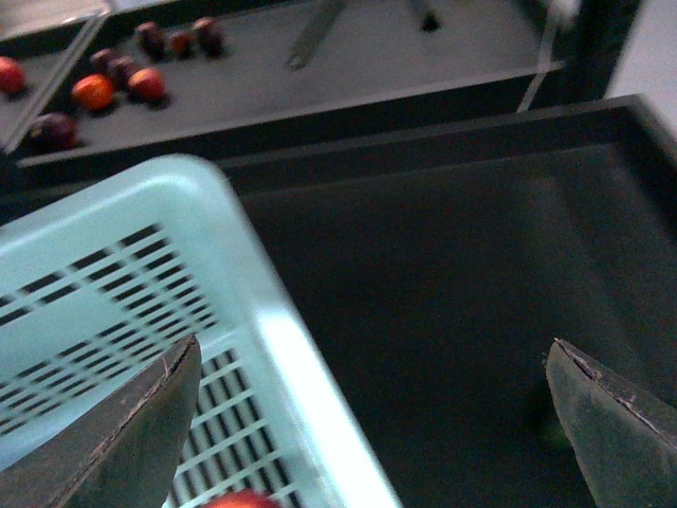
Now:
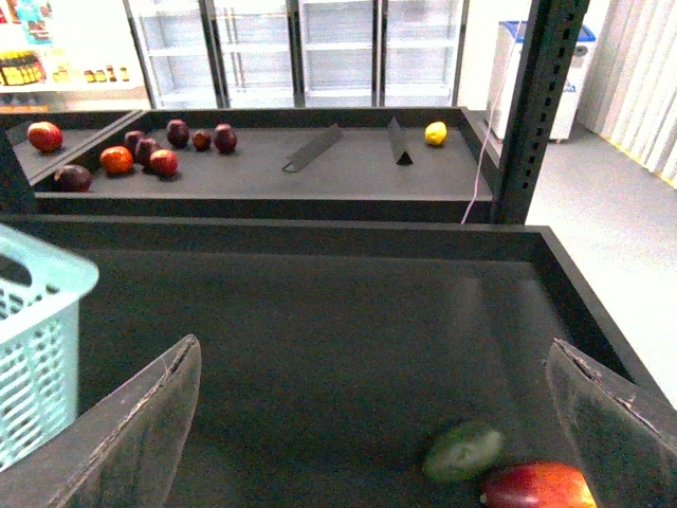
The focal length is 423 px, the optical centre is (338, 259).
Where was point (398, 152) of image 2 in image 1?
[419, 13]
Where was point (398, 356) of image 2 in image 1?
[480, 295]
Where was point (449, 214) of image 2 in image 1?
[504, 95]
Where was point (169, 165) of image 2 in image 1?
[155, 88]
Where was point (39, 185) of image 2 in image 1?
[19, 149]
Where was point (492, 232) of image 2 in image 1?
[566, 116]
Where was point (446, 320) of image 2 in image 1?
[526, 239]
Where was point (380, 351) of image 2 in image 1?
[458, 293]
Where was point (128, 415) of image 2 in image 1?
on the gripper
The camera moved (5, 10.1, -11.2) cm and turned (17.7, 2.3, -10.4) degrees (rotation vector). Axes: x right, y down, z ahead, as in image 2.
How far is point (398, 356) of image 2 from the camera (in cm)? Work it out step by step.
Match in image 1: (480, 295)
Lens distortion: small
With the camera's turn undone = (480, 295) rotated by (-17.7, -2.3, 10.4) degrees = (451, 459)
Shift in y = 459 - 356 = 103 px
Pixels from centre = 459 - 259 = 200 px
Depth = (focal length × move down - pixels from centre × move ahead) / shift = (423 × 10.1 - 200 × (-11.2)) / 103 = (4272.3 - (-2240)) / 103 = 6512.3 / 103 = 63.2 cm
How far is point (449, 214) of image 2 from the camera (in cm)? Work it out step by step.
Match in image 1: (504, 95)
Lens distortion: small
With the camera's turn undone = (504, 95) rotated by (-17.7, -2.3, 10.4) degrees = (490, 262)
Shift in y = 262 - 214 = 48 px
Pixels from centre = 262 - 259 = 3 px
Depth = (focal length × move down - pixels from centre × move ahead) / shift = (423 × 10.1 - 3 × (-11.2)) / 48 = (4272.3 - (-33.6)) / 48 = 4305.9 / 48 = 89.7 cm
